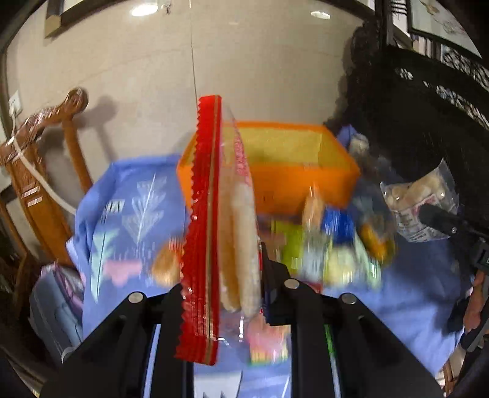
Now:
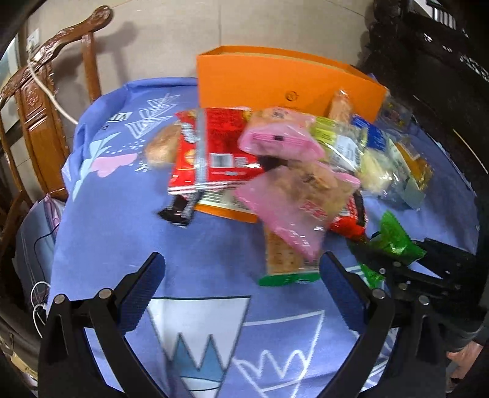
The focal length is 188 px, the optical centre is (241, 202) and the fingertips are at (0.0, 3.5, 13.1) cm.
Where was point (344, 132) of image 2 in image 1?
[312, 244]
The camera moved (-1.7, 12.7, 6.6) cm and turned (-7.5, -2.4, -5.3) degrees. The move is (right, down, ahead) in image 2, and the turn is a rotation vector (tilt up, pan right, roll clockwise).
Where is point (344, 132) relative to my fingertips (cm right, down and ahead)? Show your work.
Match in image 1: (312, 244)
Lens distortion: too large to triangulate
Depth by eye ~ 19.5 cm
Right of the camera ~ 12.8 cm
Down from the camera ~ -8.6 cm
Offset = (right, down, depth) - fingertips = (12.8, -8.6, 19.5) - (0.0, 3.5, 13.1) = (12.8, -12.1, 6.4) cm
If I closed now, would that point be between the fingertips? no
